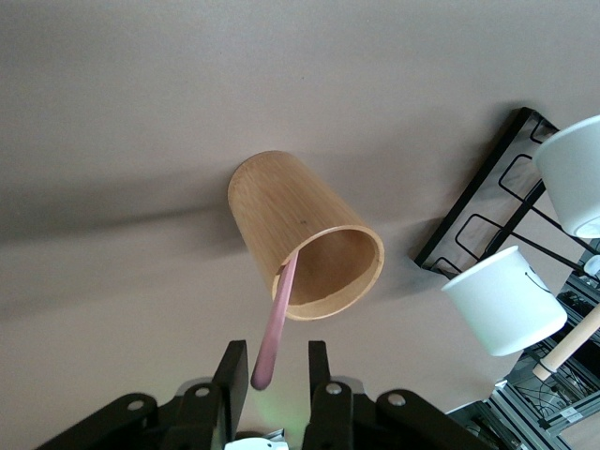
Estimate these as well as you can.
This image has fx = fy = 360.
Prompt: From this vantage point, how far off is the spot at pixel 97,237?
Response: Around 29.7 cm

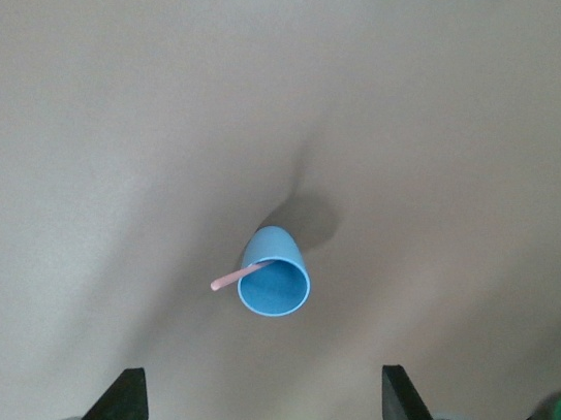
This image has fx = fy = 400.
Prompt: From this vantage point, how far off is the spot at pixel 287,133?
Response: Around 47.3 cm

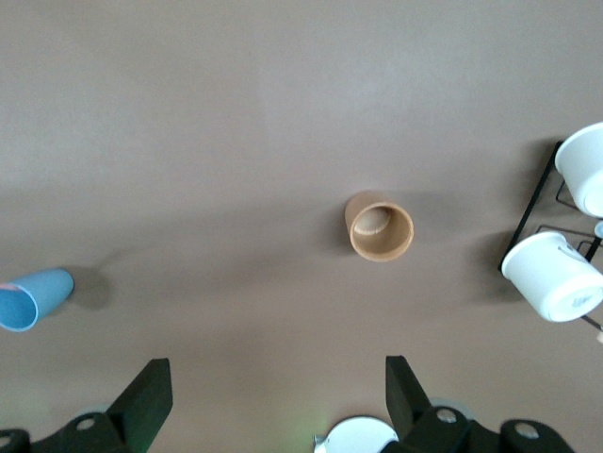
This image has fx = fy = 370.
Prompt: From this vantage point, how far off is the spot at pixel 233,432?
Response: Around 71.4 cm

